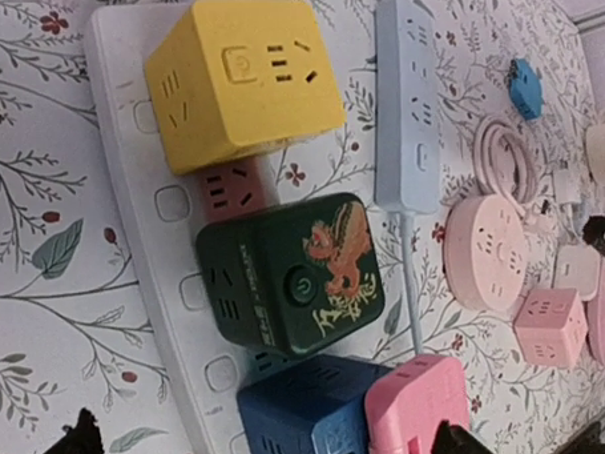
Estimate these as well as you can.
Question: What's the z-distance of pixel [170, 412] from the camera?
Answer: 21.8 cm

Question: camera to the blue cube near [310, 436] distance pls
Answer: 16.3 cm

Question: Let me check the distance from the blue cube near [310, 436] to pixel [472, 85].
Answer: 37.9 cm

